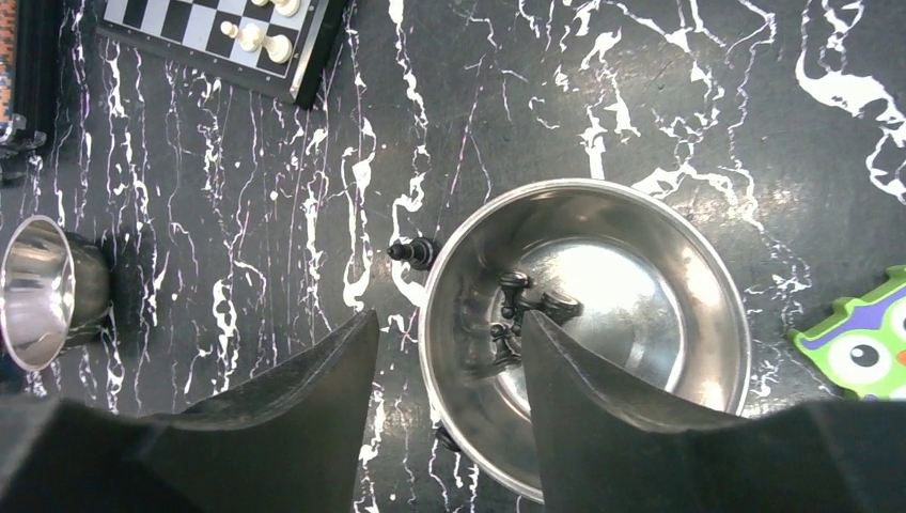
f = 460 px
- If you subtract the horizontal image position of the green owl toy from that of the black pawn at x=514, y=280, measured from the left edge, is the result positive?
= no
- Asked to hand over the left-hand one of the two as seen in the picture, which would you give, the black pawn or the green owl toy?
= the black pawn
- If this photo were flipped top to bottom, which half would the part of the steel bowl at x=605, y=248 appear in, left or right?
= right
